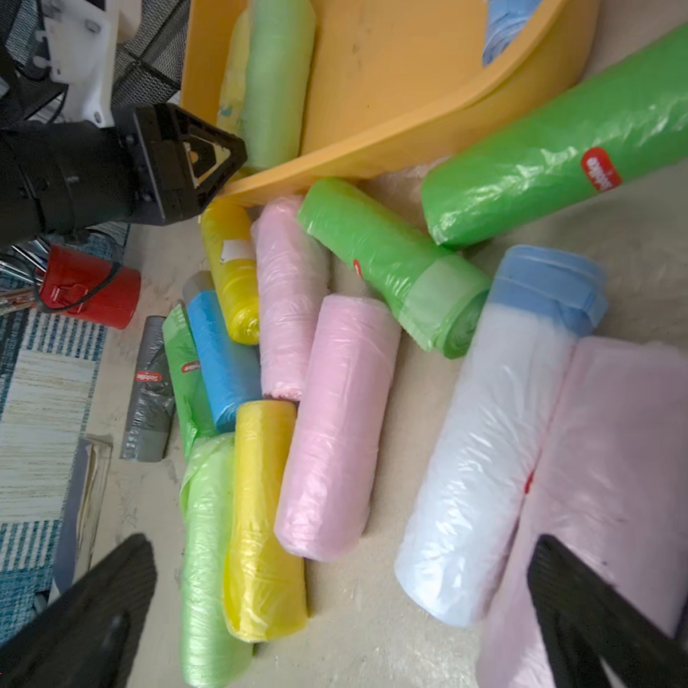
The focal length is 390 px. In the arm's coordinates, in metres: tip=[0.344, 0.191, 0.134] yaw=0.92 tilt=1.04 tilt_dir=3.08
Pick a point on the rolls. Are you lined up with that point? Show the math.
Rolls: pixel (333, 416)
Where the gripper would land if lowered straight down: (487, 535)
Gap right in the image ≈ -0.077 m
Gap up in the image ≈ 0.050 m
Image right, in the arm's axes = (cos(yaw), sin(yaw)) = (cos(0.92), sin(0.92)) = (0.606, 0.796)
Image up, in the arm's axes = (-sin(yaw), cos(yaw)) = (-0.796, 0.606)
Move = gap right × image right + gap up × image up = -0.077 × (0.606, 0.796) + 0.050 × (-0.796, 0.606) = (-0.086, -0.031) m
New position = tip + move = (0.344, 0.191) + (-0.086, -0.031) = (0.258, 0.160) m
Length of the move = √((-0.086)² + (-0.031)²) = 0.091 m
Lined up (within 0.02 m)? 0.091 ≥ 0.02, so no
